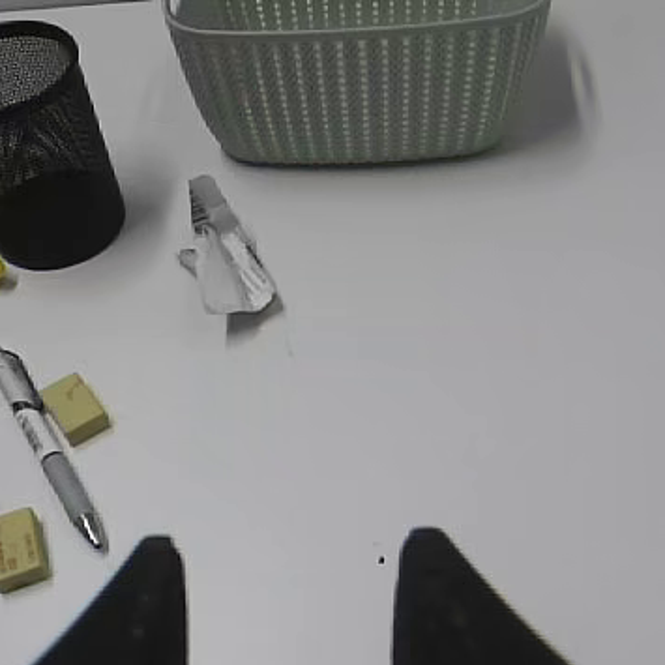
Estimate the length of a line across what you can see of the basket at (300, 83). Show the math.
True size ≈ 17.3 cm
Opposite edges: (190, 82), (521, 82)
Size in pixels = 521 - 190 = 331 px
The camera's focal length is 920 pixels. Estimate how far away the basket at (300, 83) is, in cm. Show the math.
Depth = focal length · true size / size in pixels = 920 · 17.3 / 331 = 48.1 cm
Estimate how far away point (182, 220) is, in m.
0.507
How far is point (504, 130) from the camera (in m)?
0.523
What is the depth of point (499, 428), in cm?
39.5
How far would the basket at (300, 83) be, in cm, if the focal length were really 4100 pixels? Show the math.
Depth = focal length · true size / size in pixels = 4100 · 17.3 / 331 = 214.3 cm
